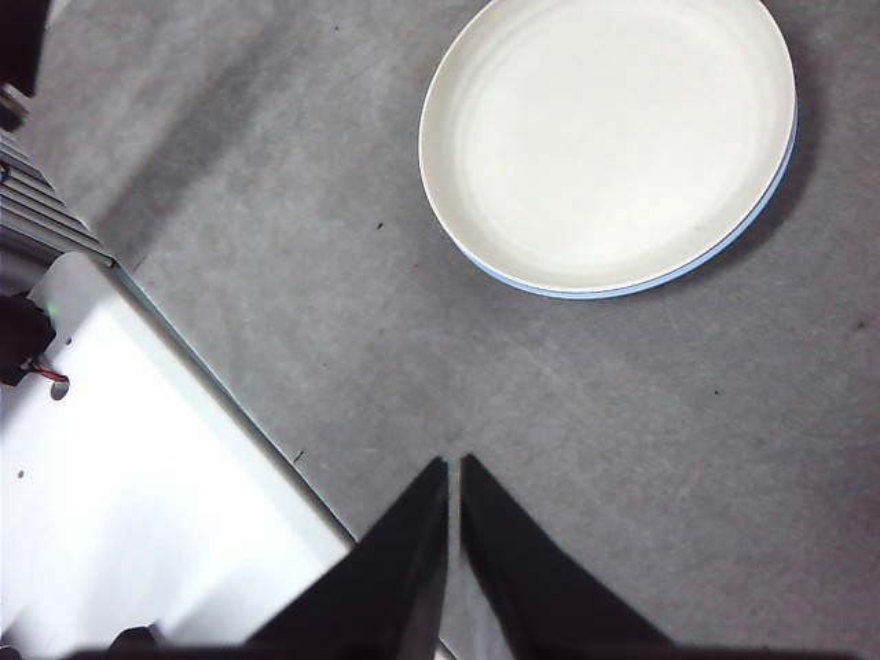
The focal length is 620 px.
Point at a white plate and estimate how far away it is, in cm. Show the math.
Location: (607, 140)
Opposite edges: (420, 149), (791, 149)
Size in pixels = 791 - 420 = 371 px
Actual size ≈ 20.2 cm
Depth = focal length · actual size / size in pixels = 620 · 20.2 / 371 = 33.8 cm
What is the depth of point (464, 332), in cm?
36.8
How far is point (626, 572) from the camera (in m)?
0.300
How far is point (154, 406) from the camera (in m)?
0.431
